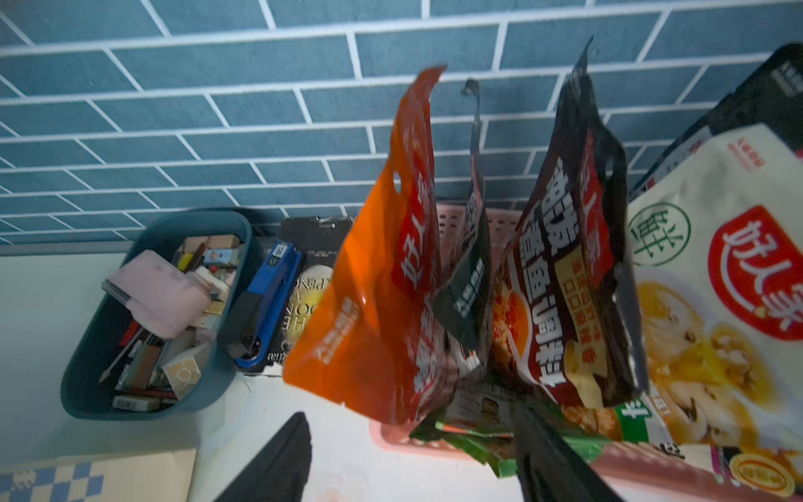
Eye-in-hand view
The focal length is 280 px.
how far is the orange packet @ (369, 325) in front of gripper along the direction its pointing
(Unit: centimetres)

Around 3.6 centimetres.

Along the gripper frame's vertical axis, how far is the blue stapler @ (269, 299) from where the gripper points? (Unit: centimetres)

10.8 centimetres down.

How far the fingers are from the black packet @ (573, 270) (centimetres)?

Around 17.3 centimetres.

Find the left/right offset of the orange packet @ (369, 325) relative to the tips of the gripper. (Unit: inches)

0.6 inches left.

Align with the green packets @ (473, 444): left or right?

Right.

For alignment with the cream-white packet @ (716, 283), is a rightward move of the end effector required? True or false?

True.

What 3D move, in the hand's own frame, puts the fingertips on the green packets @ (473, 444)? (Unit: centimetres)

5.1 centimetres right, then 12.4 centimetres down, then 7.2 centimetres forward.

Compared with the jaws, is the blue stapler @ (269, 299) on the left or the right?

Left.

